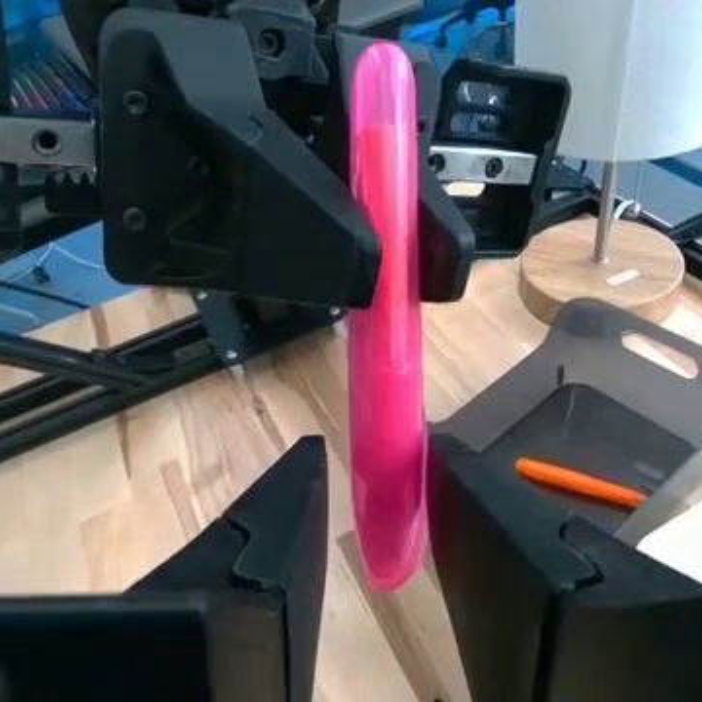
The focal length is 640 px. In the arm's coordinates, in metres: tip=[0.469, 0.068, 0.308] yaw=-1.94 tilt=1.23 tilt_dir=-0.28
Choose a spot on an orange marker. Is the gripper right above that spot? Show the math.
Orange marker: pixel (582, 480)
Spot straight below the gripper: (382, 460)
Gap right in the image ≈ 0.100 m
Gap up in the image ≈ 0.205 m, after correcting for the viewing angle (in raw pixels, the point is below the landing spot)
Image right, in the arm's axes = (cos(yaw), sin(yaw)) = (cos(-1.94), sin(-1.94)) = (-0.361, -0.933)
Image up, in the arm's axes = (-sin(yaw), cos(yaw)) = (0.933, -0.361)
Move = gap right * image right + gap up * image up = 0.100 * (-0.361, -0.933) + 0.205 * (0.933, -0.361) = (0.155, -0.167) m
Target = tip + move = (0.469, 0.068) + (0.155, -0.167) = (0.624, -0.099) m
Length of the move = sqrt(0.155^2 + (-0.167)^2) = 0.228 m
Lined up (within 0.02 m)? 0.228 >= 0.02, so no
